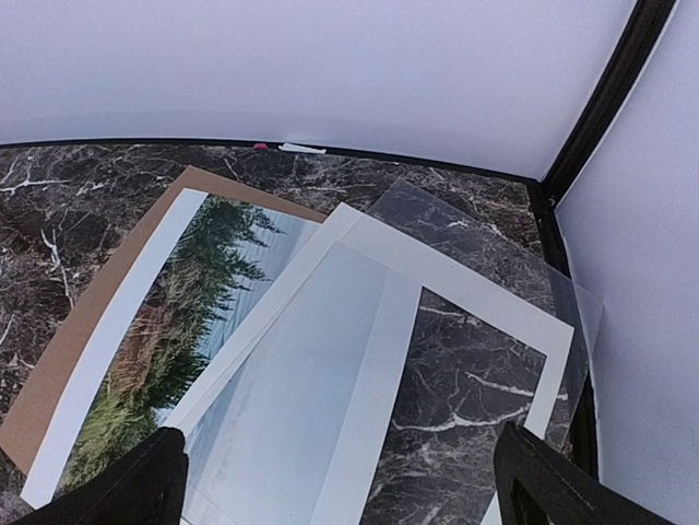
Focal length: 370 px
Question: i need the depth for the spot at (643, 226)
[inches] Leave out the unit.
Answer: 12

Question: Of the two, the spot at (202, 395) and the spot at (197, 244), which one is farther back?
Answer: spot at (197, 244)

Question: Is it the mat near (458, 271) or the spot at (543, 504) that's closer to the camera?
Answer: spot at (543, 504)

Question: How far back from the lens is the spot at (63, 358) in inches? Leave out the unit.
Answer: 12

